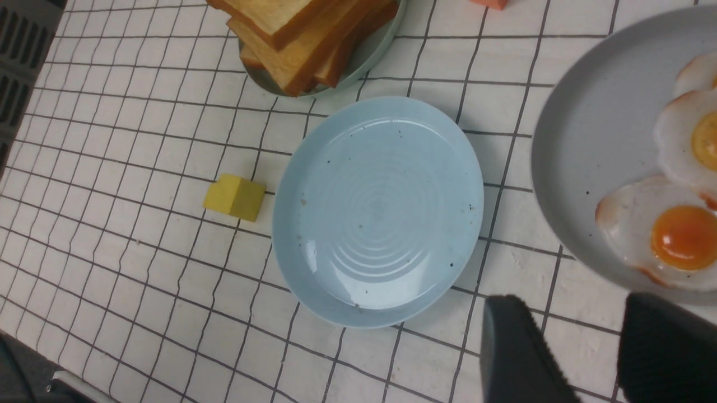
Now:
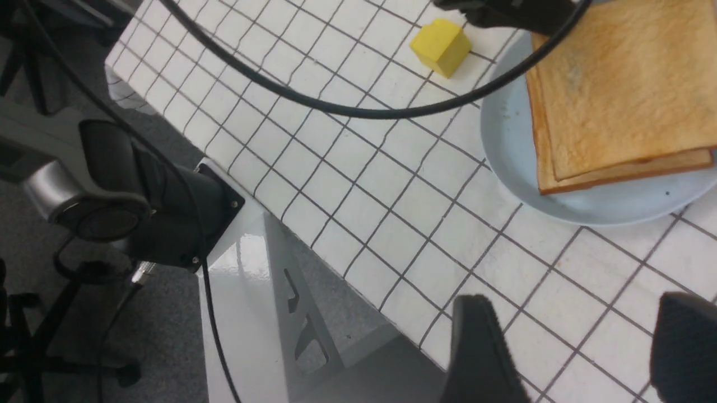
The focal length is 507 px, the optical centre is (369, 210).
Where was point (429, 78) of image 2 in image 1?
[238, 226]
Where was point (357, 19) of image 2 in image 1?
[165, 191]
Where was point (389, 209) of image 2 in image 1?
[233, 369]
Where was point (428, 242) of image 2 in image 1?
[275, 392]
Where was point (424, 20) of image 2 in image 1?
[218, 176]
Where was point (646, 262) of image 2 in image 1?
[465, 347]
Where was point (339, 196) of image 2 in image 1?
[187, 371]
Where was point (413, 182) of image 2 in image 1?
[248, 333]
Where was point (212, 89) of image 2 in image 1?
[55, 298]
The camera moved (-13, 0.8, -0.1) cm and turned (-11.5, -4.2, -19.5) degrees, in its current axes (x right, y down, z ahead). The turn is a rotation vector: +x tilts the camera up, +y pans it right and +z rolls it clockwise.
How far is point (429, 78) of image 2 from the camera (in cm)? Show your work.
In image 1: (238, 226)
Lens distortion: small
With the camera's turn undone = (238, 226) rotated by (11.5, 4.2, 19.5) degrees = (293, 87)
Shift in x = 293 - 429 = -136 px
Pixels from centre = 293 - 369 = -76 px
Depth = (focal length × move right - pixels from centre × move ahead) / shift = (507 × (-13) - (-76) × (-0.1)) / (-136) = (-6591 - 7.6) / (-136) = -6598.6 / (-136) = 48.5 cm
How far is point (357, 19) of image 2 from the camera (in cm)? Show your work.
In image 1: (165, 191)
Lens distortion: small
With the camera's turn undone = (165, 191) rotated by (11.5, 4.2, 19.5) degrees = (235, 28)
Shift in x = 235 - 357 = -122 px
Pixels from centre = 235 - 369 = -134 px
Depth = (focal length × move right - pixels from centre × move ahead) / shift = (507 × (-13) - (-134) × (-0.1)) / (-122) = (-6591 - 13.4) / (-122) = -6604.4 / (-122) = 54.1 cm
